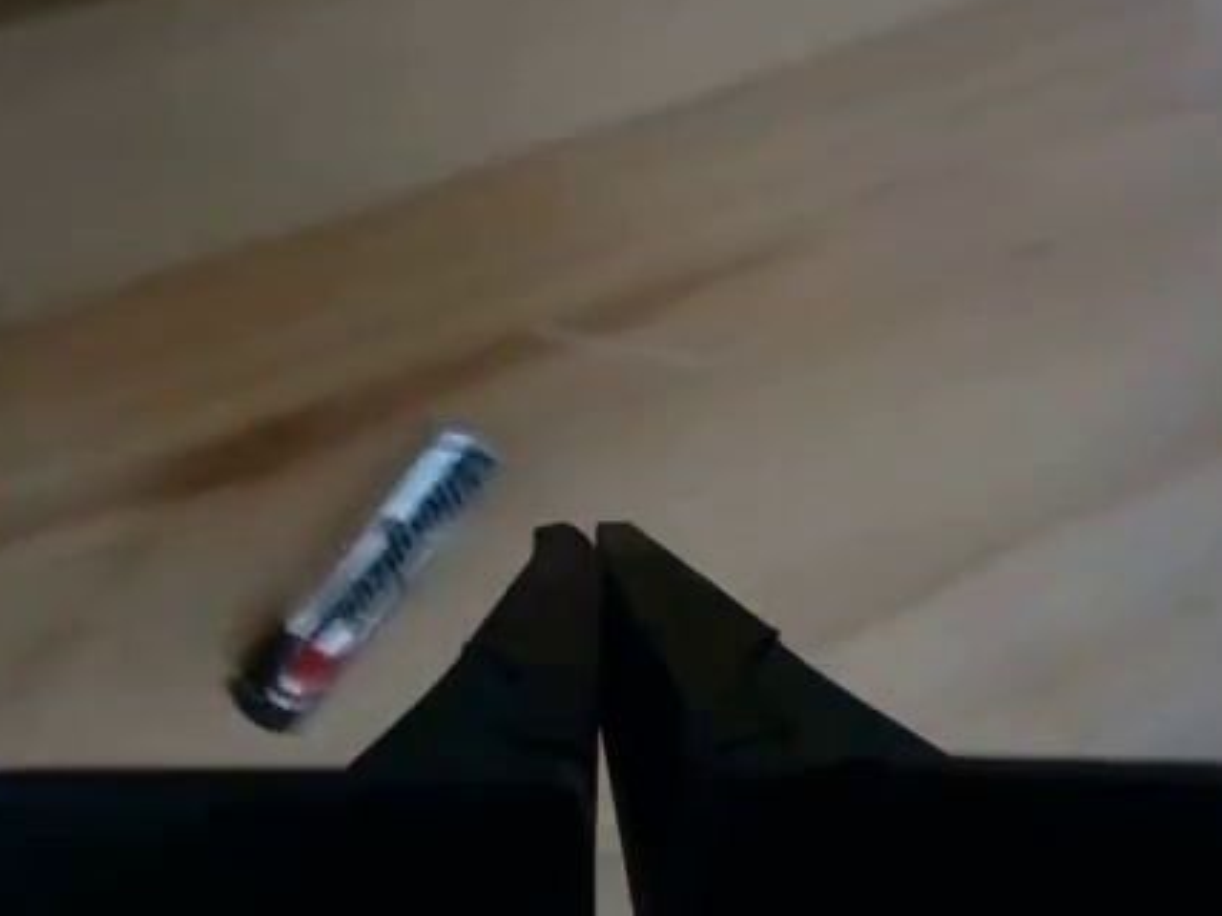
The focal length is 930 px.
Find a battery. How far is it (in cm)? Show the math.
Location: (296, 662)
Opposite edges: (253, 720), (476, 437)
Size in the image = √((476 - 253)² + (720 - 437)²) = 360 px
Actual size ≈ 4.7 cm
Distance = focal length × actual size / size in the image = 930 × 4.7 / 360 = 12.1 cm
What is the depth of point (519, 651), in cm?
7.3
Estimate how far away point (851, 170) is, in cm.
12.4
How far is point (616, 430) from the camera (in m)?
0.13
